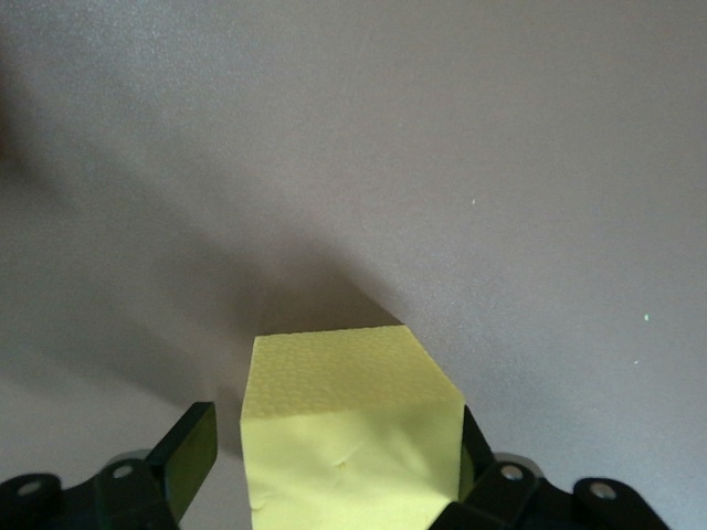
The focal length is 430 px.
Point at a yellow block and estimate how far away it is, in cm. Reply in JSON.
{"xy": [351, 416], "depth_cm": 11.1}
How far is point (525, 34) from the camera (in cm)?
15.7
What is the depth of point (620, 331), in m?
0.192
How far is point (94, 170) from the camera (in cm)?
14.4
